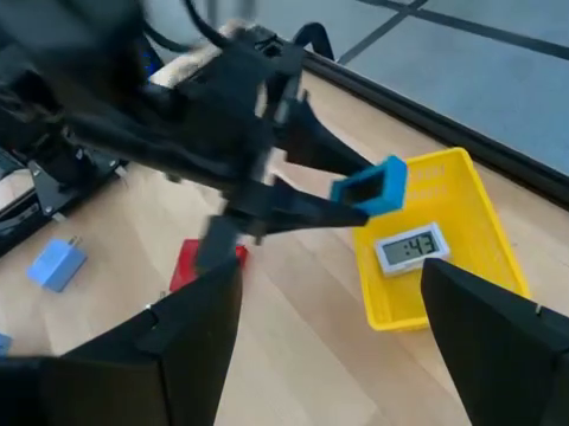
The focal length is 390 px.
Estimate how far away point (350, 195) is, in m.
0.268
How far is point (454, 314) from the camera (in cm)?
8.8
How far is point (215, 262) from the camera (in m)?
0.207
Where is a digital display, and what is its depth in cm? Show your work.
Position in the image: (416, 246)
Edges: (386, 256), (434, 240)
Size in the image = √((434 − 386)² + (256 − 240)²) = 51 px
Physical size ≈ 4.5 cm
Depth = focal length × physical size / size in the image = 390 × 4.5 / 51 = 34.4 cm
